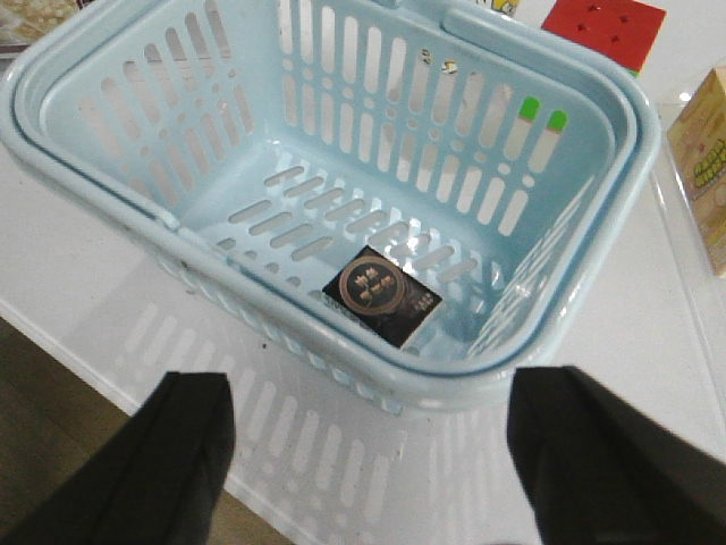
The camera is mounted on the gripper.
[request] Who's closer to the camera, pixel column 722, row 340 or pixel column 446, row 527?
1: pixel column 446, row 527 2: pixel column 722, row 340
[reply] 1: pixel column 446, row 527
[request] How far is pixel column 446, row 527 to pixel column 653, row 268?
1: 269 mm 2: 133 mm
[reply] 1: 269 mm
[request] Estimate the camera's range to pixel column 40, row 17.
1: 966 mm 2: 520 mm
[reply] 2: 520 mm
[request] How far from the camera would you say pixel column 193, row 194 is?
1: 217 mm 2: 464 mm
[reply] 2: 464 mm
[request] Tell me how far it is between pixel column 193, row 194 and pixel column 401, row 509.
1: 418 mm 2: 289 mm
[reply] 2: 289 mm
